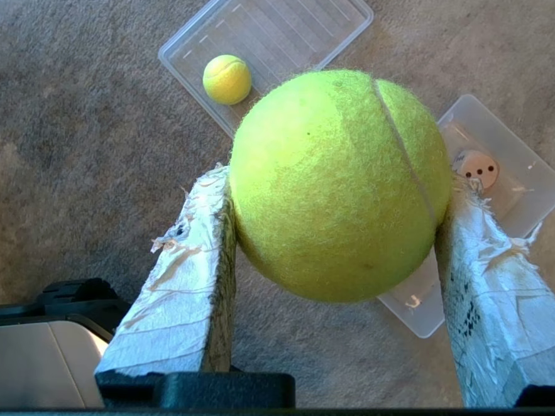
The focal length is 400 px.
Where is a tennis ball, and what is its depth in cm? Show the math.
Location: (227, 75)
Opposite edges: (226, 54), (226, 104)
Size in the image = 104 − 54 = 50 px
Real size ≈ 6.5 cm
Depth = focal length × real size ÷ size in the image = 400 × 6.5 ÷ 50 = 52.0 cm
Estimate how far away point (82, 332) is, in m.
0.344
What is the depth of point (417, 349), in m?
0.575
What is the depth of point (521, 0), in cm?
56.5
